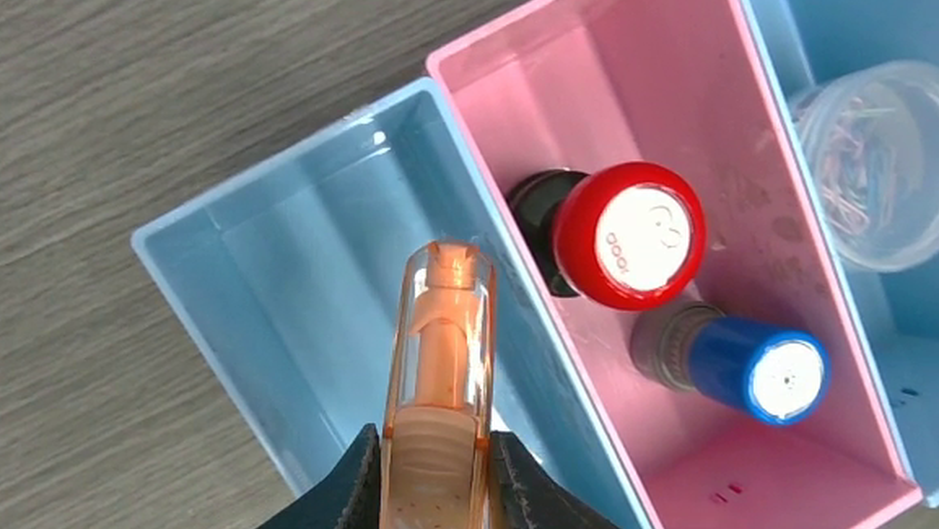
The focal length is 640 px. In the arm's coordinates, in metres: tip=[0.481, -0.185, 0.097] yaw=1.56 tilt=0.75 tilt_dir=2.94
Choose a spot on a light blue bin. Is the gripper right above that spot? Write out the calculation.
Light blue bin: at (824, 21)
Where the gripper would land: (441, 438)
Offset right in the image ≈ 0.144 m
Offset up in the image ≈ 0.124 m
Image right, in the arm's axes = (cos(yaw), sin(yaw)) = (cos(1.56), sin(1.56)) = (0.011, 1.000)
Image up, in the arm's axes = (-sin(yaw), cos(yaw)) = (-1.000, 0.011)
Move = offset right * image right + offset up * image up = 0.144 * (0.011, 1.000) + 0.124 * (-1.000, 0.011) = (-0.122, 0.145) m
Goal = tip + move = (0.481, -0.185) + (-0.122, 0.145) = (0.359, -0.040) m
Distance to move = sqrt((-0.122)^2 + 0.145^2) = 0.189 m
Lined up (within 0.02 m)? 0.189 >= 0.02, so no
